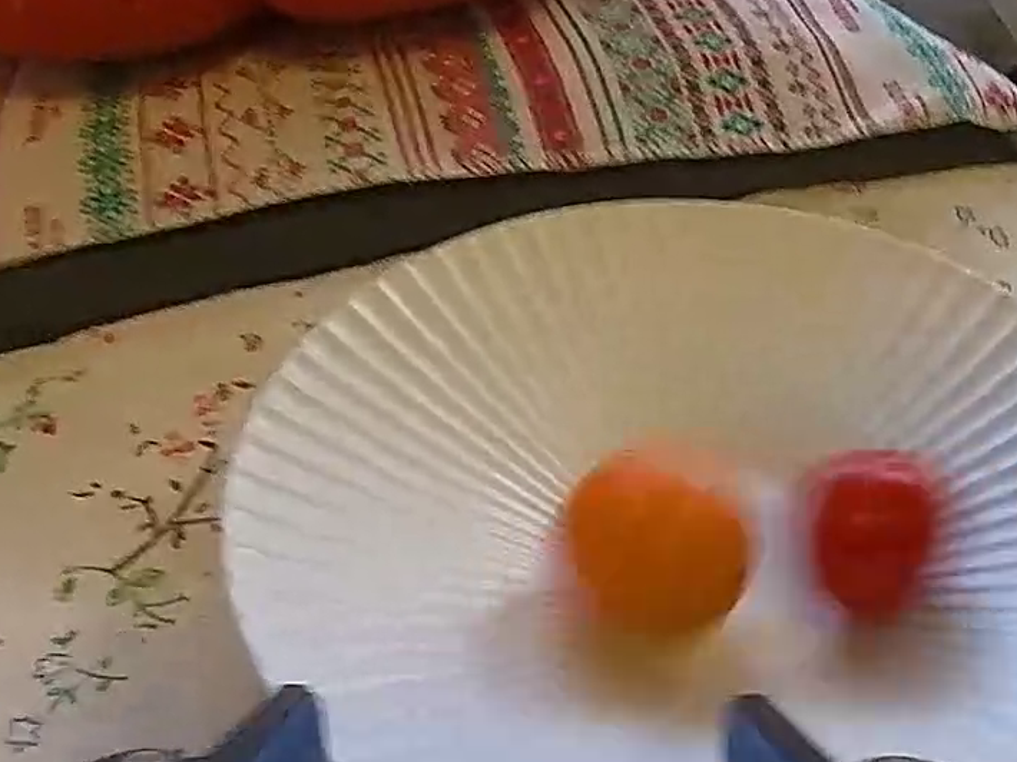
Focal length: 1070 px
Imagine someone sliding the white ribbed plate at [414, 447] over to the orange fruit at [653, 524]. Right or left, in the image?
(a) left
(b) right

(b) right

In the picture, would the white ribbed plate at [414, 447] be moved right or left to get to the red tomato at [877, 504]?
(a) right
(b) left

(a) right

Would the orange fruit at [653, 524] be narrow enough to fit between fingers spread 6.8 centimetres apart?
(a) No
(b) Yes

(b) Yes

